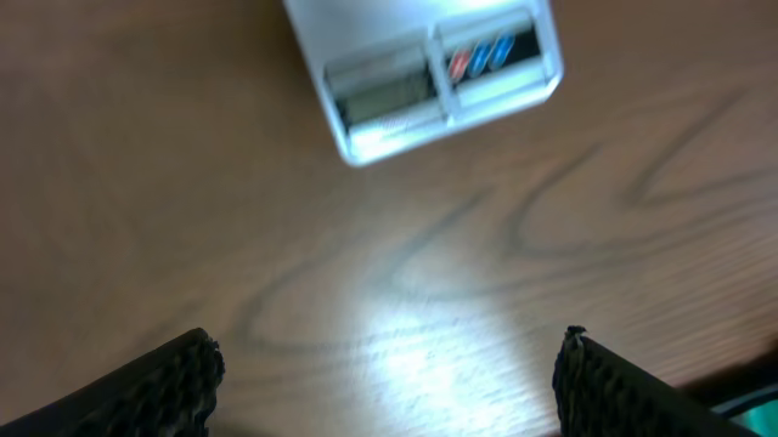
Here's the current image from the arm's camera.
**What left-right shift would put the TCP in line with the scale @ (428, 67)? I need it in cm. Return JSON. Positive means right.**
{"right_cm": 2.3}

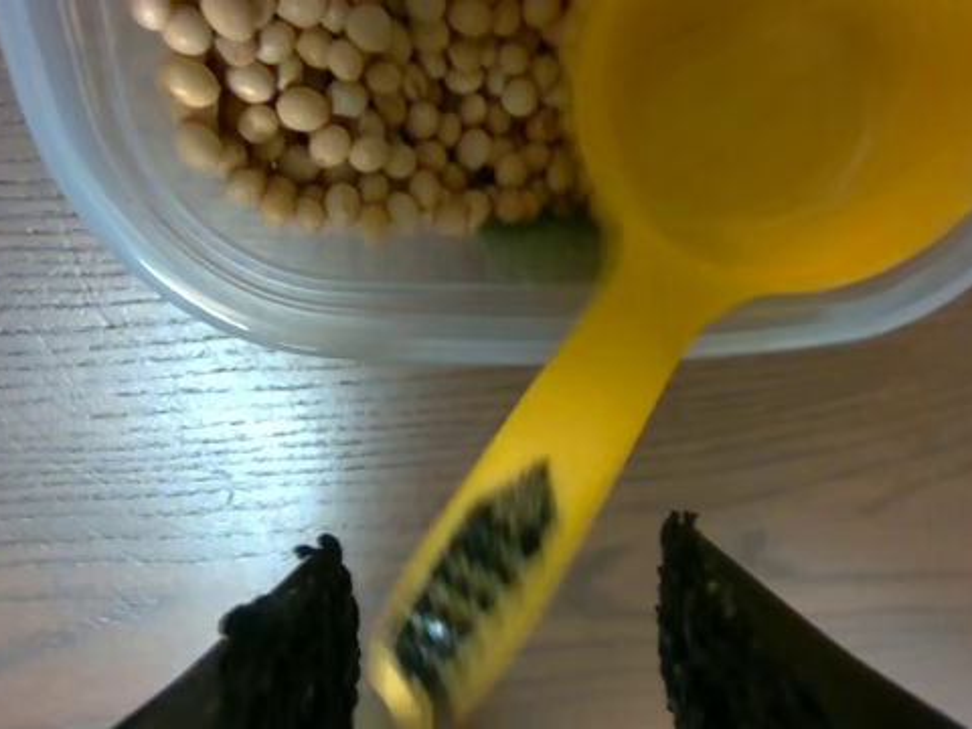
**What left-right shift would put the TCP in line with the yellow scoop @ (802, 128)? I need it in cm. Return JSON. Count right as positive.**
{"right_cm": 5.2}

